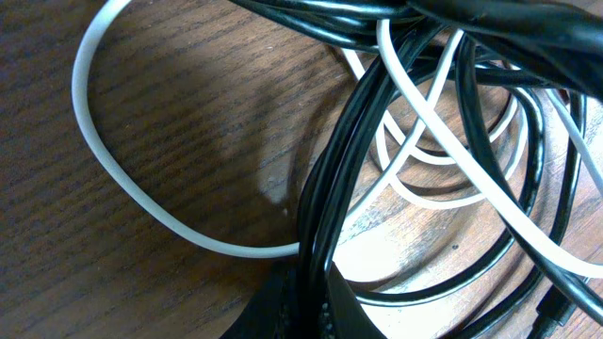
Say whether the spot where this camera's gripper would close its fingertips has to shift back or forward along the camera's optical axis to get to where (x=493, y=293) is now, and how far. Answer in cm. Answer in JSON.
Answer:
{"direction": "forward", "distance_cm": 3.5}

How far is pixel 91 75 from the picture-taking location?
76mm

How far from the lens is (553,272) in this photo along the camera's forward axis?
0.268 ft

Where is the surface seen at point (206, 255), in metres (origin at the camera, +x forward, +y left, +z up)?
(0.090, 0.028, -0.025)

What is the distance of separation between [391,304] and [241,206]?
64 millimetres

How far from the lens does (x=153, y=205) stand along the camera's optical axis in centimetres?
8.2

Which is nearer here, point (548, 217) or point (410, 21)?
point (410, 21)

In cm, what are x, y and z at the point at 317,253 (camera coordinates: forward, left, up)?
(8.1, -0.4, -2.2)

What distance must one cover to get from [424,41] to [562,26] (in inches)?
1.54

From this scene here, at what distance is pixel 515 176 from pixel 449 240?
0.041 meters

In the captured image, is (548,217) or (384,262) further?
(548,217)

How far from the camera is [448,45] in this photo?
8.5 centimetres

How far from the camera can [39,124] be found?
74mm

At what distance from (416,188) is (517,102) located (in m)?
0.056

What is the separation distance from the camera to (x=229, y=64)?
86 millimetres

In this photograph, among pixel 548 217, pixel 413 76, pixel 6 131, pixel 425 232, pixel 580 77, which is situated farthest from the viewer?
pixel 548 217

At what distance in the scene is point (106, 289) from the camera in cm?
8.2

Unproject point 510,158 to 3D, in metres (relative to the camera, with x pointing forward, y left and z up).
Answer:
(0.124, -0.085, 0.005)

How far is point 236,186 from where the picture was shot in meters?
0.091

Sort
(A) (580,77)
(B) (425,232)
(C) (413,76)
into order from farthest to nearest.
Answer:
(B) (425,232) > (C) (413,76) > (A) (580,77)

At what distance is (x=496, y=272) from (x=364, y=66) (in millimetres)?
104

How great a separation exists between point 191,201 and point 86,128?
0.103 ft

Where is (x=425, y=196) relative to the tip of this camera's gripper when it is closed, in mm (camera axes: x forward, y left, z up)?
(17, -46, 24)

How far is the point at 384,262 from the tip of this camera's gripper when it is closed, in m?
0.034

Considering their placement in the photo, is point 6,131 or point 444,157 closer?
point 6,131

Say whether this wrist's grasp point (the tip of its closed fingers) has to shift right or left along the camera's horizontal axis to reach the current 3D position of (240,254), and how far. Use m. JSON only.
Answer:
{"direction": "left", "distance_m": 0.017}

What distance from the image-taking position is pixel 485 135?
0.236 feet
